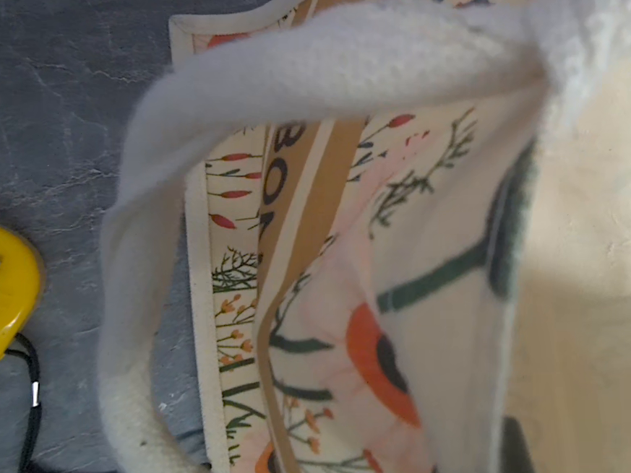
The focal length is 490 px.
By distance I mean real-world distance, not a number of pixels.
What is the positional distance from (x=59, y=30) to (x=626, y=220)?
0.314m

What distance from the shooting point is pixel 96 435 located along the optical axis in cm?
31.0

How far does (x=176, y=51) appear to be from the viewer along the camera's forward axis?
31.5 cm

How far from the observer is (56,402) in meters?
0.307

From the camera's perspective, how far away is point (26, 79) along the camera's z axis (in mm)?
301

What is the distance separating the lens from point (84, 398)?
0.308 m

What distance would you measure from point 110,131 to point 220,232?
0.076 m

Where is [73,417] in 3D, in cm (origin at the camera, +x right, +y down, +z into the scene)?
(-11.3, 8.2, 30.8)

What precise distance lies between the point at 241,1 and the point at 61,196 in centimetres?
14.2

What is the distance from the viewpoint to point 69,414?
30.8 centimetres

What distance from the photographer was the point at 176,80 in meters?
0.086

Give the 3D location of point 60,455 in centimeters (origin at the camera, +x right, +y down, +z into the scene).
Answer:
(-11.7, 9.9, 30.7)

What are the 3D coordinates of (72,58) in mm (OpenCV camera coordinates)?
(-123, -92, 304)

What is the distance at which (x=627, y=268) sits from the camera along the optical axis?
0.727 feet

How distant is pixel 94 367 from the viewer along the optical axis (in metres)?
0.309
